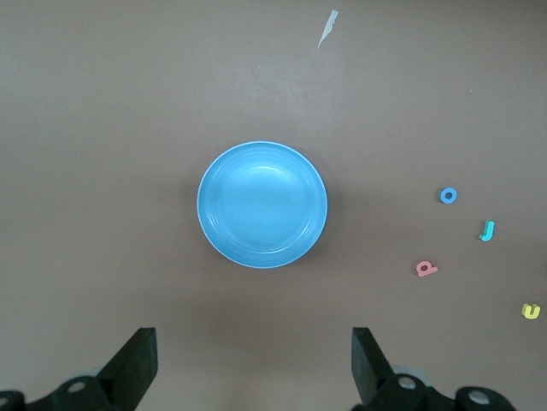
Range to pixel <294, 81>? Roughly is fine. Relative to the camera, pixel <294, 81> sits at a depth of 485mm.
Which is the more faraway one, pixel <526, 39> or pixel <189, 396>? Seen from the camera, of pixel <526, 39> and pixel <189, 396> the further one is pixel <189, 396>.
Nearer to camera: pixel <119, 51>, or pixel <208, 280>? Of pixel <119, 51> and pixel <208, 280>, the lower depth value goes to pixel <119, 51>.
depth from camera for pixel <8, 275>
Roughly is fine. From where the picture was taken, pixel <8, 275> is about 569mm away.
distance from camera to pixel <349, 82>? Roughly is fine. The camera sees pixel <349, 82> at a depth of 483mm.
